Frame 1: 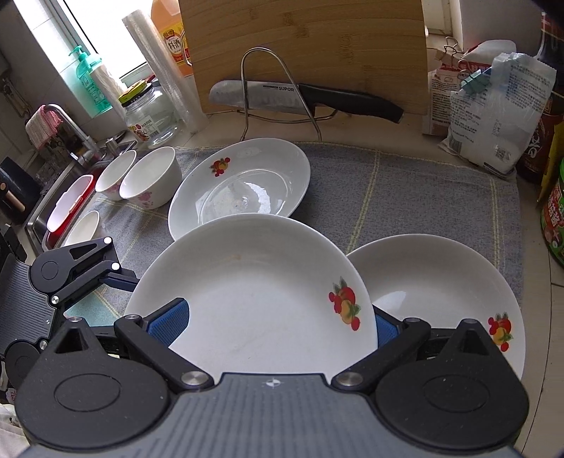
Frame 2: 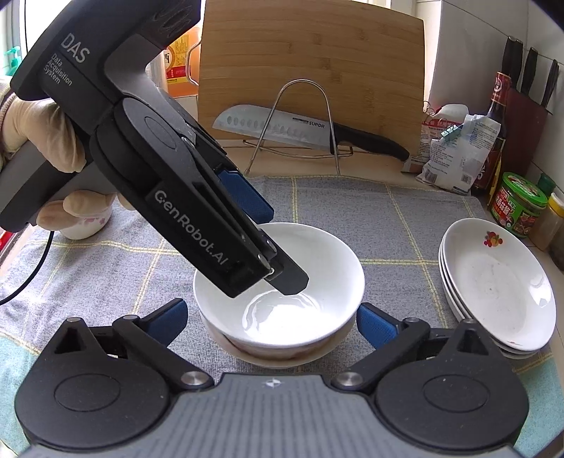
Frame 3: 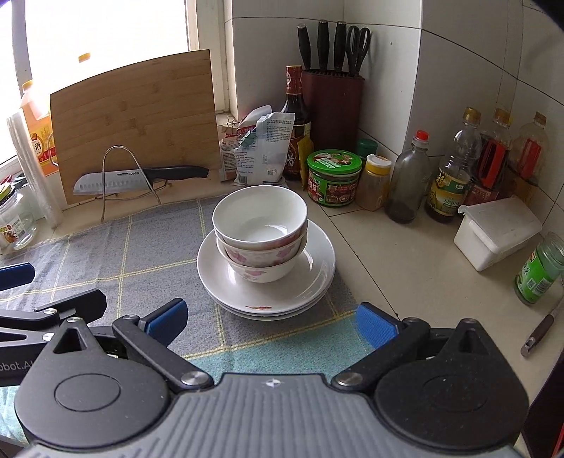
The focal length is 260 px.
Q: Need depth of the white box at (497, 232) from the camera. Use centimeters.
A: 31.9 cm
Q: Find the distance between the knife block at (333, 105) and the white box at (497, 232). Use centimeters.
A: 38.8 cm
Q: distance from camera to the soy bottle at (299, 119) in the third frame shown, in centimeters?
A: 46.1 cm
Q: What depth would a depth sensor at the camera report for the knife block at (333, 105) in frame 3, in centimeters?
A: 46.2 cm
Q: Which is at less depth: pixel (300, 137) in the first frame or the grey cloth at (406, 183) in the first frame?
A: the grey cloth at (406, 183) in the first frame
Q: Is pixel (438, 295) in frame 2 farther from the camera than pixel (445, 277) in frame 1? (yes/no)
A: yes
